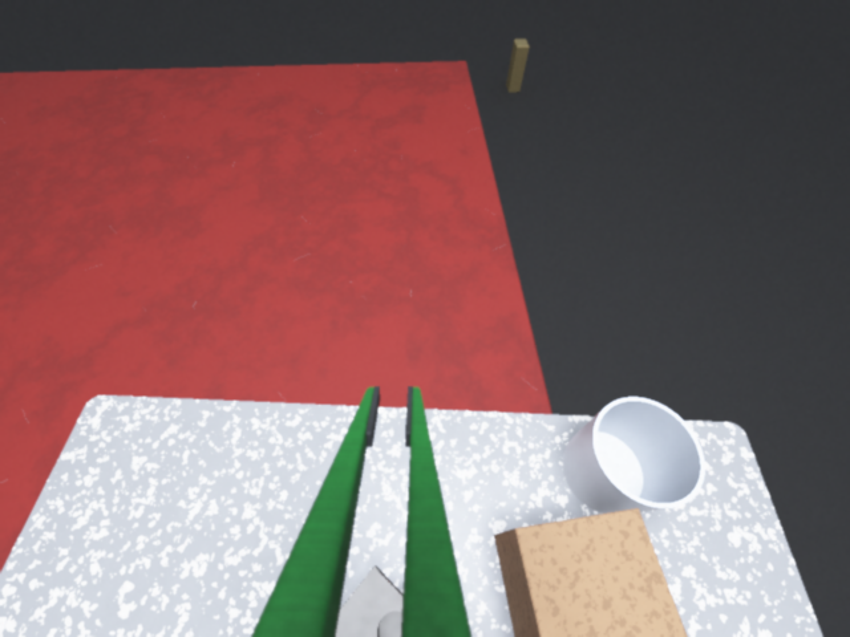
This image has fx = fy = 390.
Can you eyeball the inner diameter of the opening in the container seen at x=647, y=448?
7.1 cm.
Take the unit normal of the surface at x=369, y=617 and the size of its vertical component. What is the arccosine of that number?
0°.
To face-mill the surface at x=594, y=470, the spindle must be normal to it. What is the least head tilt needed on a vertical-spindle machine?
90°.
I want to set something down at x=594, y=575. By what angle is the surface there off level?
0°.
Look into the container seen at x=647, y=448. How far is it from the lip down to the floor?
7.9 cm.
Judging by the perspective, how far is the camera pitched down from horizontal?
59°.
